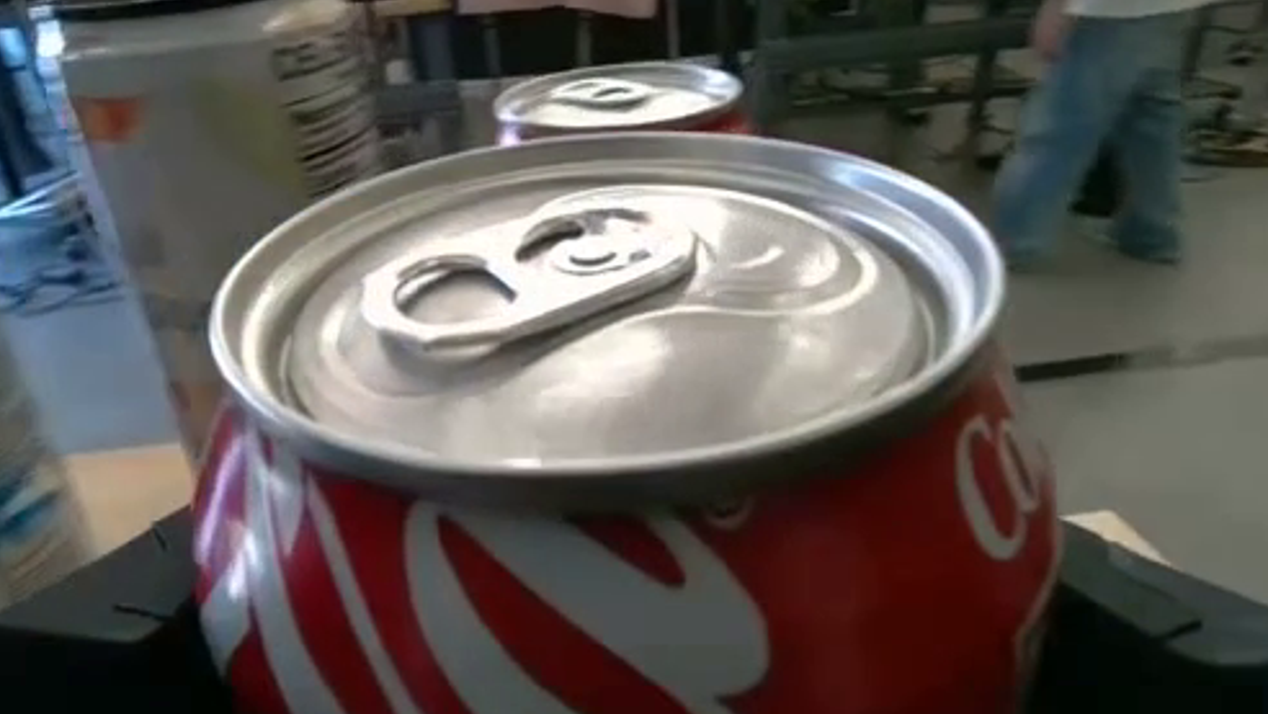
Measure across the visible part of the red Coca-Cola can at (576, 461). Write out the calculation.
Real size: about 6.5 cm
Opposite edges: (210, 461), (1042, 461)
Size in pixels = 1042 - 210 = 832 px
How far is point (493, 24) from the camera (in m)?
4.75
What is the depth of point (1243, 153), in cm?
316.2
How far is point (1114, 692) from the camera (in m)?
0.06
